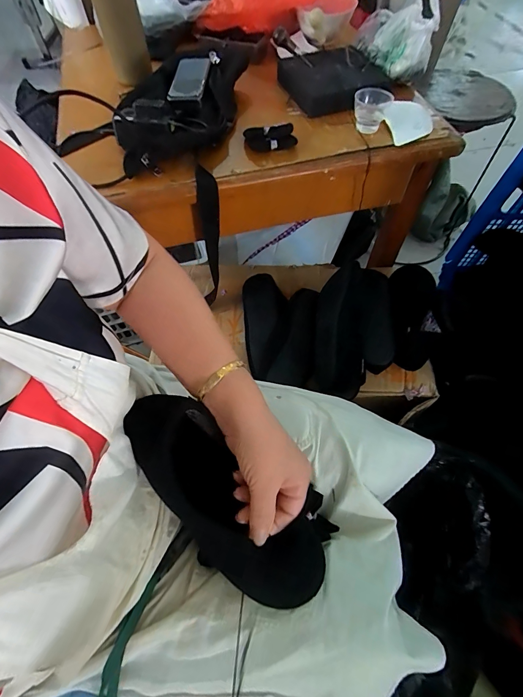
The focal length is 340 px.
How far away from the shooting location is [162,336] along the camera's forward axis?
0.336m

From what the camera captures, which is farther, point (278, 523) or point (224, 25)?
point (224, 25)

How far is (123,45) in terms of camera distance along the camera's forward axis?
577 millimetres

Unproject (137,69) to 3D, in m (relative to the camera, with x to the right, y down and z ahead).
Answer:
(-0.224, -0.505, 0.610)

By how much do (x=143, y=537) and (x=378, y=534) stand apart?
0.275 meters

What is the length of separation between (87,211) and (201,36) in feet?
2.095

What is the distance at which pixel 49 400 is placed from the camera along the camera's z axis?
7.95 inches

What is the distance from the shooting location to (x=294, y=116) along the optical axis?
551 millimetres

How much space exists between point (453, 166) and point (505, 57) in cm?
83.6

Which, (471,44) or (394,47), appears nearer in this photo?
(394,47)

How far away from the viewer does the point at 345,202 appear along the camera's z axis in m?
0.582

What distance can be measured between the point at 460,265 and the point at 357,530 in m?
0.896

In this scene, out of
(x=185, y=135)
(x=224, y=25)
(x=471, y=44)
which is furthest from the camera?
(x=471, y=44)

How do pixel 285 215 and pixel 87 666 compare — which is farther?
pixel 285 215

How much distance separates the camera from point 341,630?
0.327m

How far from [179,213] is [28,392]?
39.6 centimetres

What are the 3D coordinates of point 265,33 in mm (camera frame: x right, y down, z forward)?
(8, -600, 642)

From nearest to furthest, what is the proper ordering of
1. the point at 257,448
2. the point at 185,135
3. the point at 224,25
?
1. the point at 257,448
2. the point at 185,135
3. the point at 224,25

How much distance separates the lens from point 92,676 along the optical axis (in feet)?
1.069

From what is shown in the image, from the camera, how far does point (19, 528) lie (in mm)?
185

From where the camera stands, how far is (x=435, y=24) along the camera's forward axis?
510 mm

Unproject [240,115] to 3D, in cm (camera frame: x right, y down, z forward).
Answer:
(-3.8, -42.4, 61.2)

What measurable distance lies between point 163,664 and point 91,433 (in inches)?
10.63
